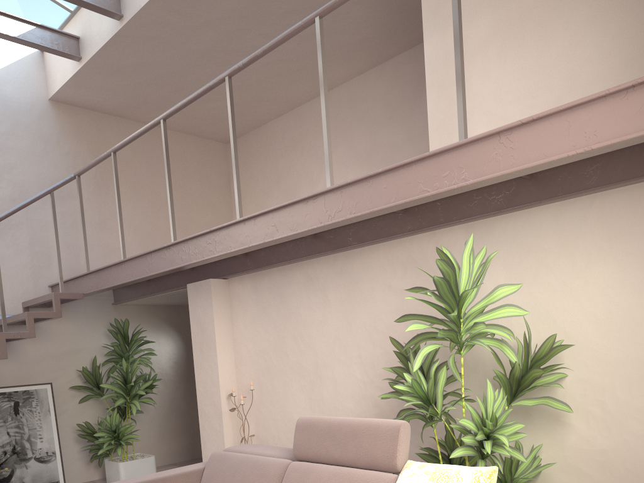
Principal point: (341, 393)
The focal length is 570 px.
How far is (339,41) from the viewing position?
5.48m

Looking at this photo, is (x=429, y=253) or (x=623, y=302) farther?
(x=429, y=253)

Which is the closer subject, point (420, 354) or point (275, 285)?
point (420, 354)

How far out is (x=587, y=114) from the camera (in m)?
2.24

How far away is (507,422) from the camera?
2.94 m

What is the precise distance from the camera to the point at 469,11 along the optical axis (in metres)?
3.39

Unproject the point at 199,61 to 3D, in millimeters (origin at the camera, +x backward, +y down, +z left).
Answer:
(-5669, -3301, 1415)

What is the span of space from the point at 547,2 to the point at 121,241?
3707 mm

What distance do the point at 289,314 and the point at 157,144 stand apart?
13.2 ft

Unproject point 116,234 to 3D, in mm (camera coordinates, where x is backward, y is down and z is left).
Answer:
(-6800, -1903, 2687)

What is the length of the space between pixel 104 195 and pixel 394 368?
16.8 ft

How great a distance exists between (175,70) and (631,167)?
4852 millimetres

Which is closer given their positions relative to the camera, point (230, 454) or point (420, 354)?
point (420, 354)

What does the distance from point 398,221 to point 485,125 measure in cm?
77

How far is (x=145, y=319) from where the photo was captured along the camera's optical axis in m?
7.07

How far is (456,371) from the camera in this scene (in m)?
2.70

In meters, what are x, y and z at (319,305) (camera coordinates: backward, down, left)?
(-4.40, -0.68, 0.17)

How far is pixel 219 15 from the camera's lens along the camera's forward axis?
16.1ft

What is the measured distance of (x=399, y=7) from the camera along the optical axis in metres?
4.99

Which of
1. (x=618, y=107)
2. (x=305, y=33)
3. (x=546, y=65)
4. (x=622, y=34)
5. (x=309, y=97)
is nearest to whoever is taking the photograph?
(x=618, y=107)

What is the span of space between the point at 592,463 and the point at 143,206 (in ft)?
20.1

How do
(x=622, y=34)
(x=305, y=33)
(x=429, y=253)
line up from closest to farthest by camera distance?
(x=622, y=34)
(x=429, y=253)
(x=305, y=33)

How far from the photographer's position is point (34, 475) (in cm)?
601
